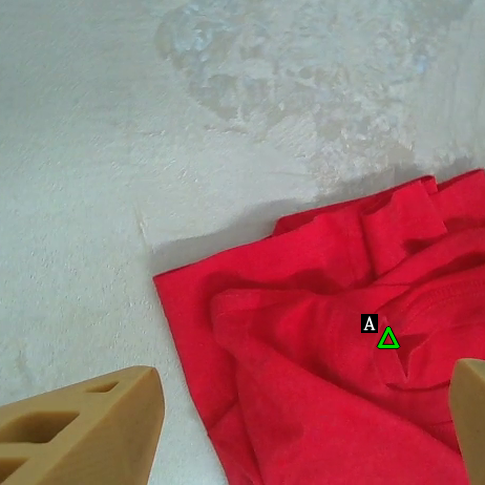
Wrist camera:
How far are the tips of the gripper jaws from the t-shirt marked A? 12.6 centimetres
